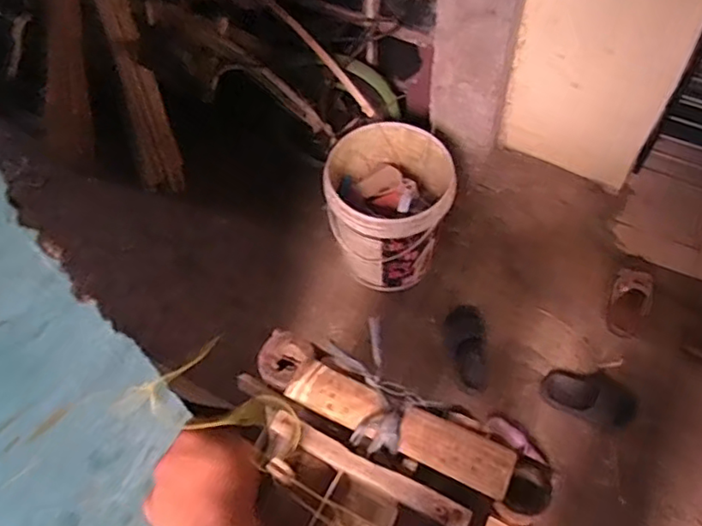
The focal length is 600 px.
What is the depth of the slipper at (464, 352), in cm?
157.3
